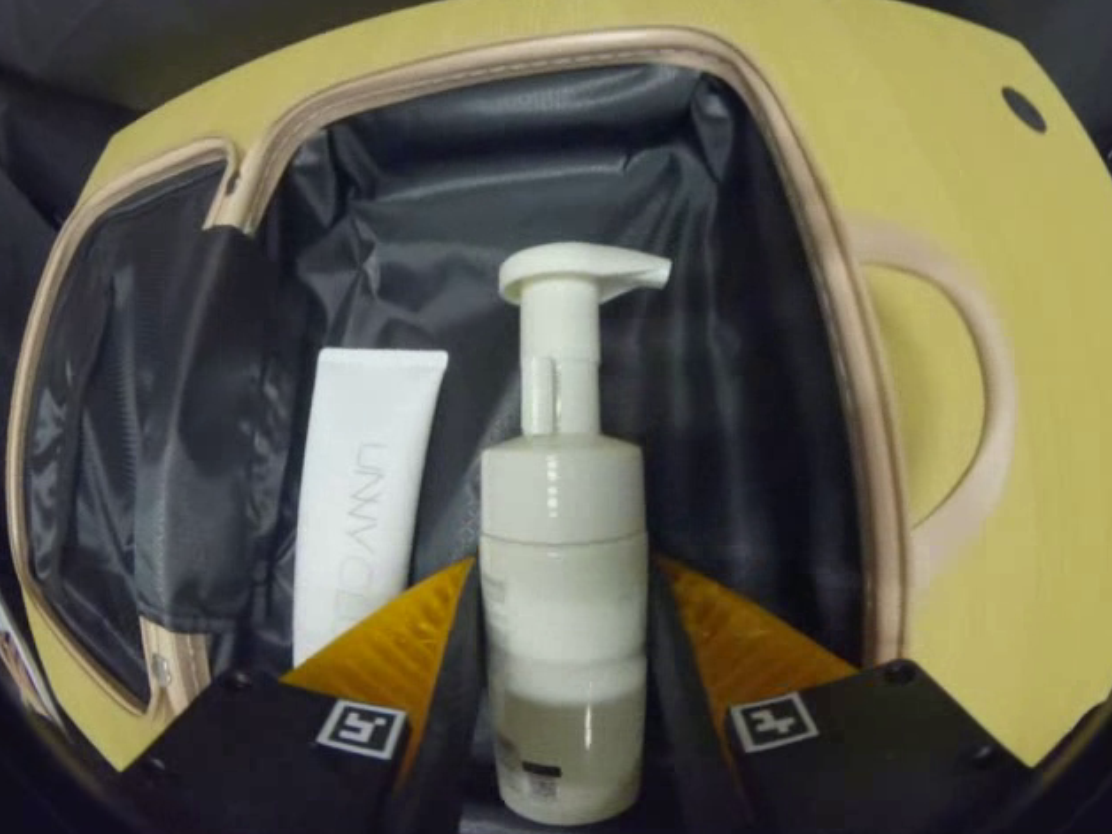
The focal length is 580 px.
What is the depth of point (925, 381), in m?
0.252
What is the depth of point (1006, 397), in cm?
24.0
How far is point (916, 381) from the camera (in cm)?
25.2
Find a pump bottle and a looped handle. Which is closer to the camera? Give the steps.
Pump bottle: at (563, 586), depth ≈ 10.7 cm
Looped handle: at (960, 411), depth ≈ 24.2 cm
Depths: 10.7 < 24.2
Closer to the camera: pump bottle
